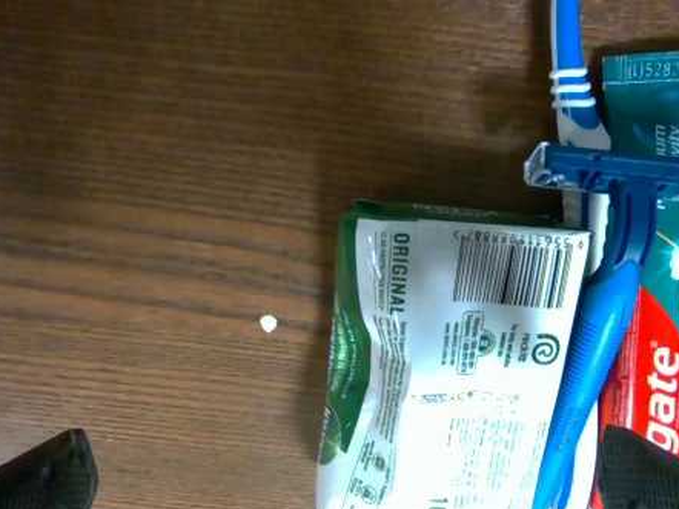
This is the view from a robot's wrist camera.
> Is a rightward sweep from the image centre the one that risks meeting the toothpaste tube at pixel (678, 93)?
yes
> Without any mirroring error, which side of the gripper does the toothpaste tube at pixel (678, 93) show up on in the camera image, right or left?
right
